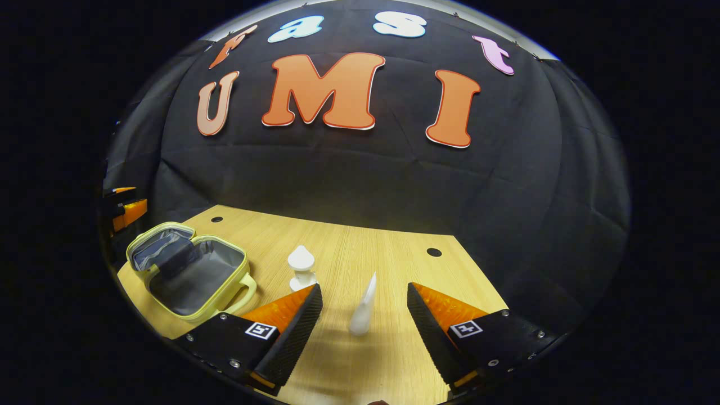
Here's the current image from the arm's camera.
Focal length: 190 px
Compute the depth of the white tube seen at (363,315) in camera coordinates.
Around 8 inches

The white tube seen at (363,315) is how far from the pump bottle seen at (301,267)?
Around 4 inches

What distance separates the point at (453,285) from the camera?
Around 15 inches

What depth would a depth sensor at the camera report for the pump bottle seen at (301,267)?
Around 8 inches

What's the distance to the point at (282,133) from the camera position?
Around 18 inches

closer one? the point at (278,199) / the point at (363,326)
The point at (363,326)

